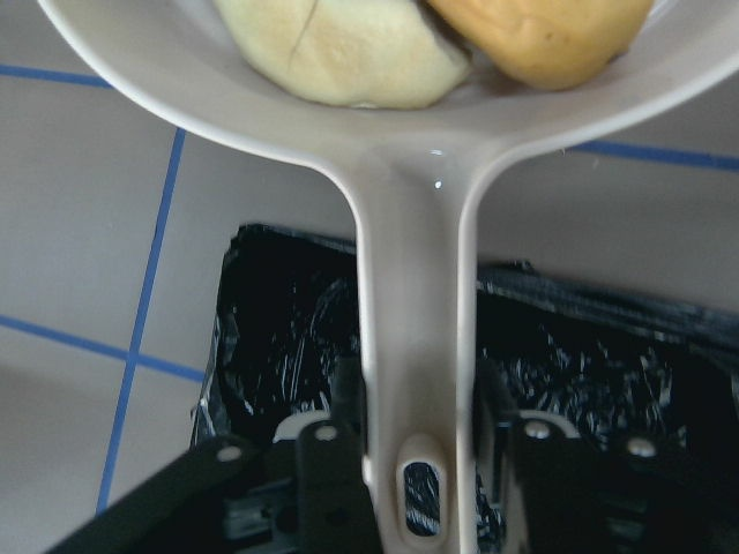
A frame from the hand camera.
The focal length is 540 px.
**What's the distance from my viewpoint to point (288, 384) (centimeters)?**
40.1 cm

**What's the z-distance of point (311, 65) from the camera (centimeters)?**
19.2 cm

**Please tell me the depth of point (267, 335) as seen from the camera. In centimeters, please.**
41.2 cm

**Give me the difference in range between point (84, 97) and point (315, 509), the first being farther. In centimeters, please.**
44.0 cm

